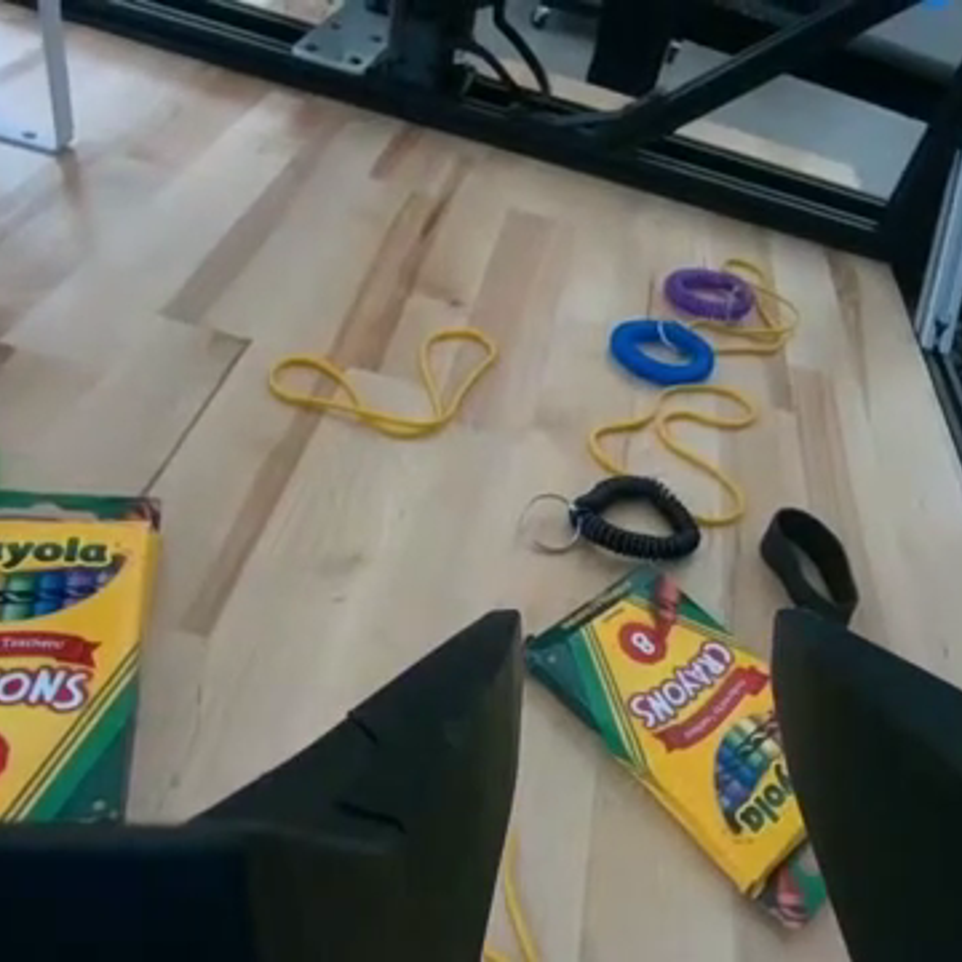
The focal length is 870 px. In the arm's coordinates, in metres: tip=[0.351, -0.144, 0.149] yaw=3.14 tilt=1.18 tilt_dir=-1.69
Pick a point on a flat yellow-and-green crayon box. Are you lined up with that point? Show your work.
Flat yellow-and-green crayon box: at (690, 728)
Going straight down, the gripper lands: below the image
Offset right in the image ≈ 0.070 m
Offset up in the image ≈ 0.087 m
Image right, in the arm's axes = (cos(yaw), sin(yaw)) = (cos(3.14), sin(3.14)) = (-1.000, 0.002)
Image up, in the arm's axes = (-sin(yaw), cos(yaw)) = (-0.002, -1.000)
Move = offset right · image right + offset up · image up = 0.070 · (-1.000, 0.002) + 0.087 · (-0.002, -1.000) = (-0.070, -0.087) m
Goal = tip + move = (0.351, -0.144) + (-0.070, -0.087) = (0.281, -0.231) m
Distance to move = √((-0.070)² + (-0.087)²) = 0.112 m
Lined up (within 0.02 m)? 0.112 ≥ 0.02, so no
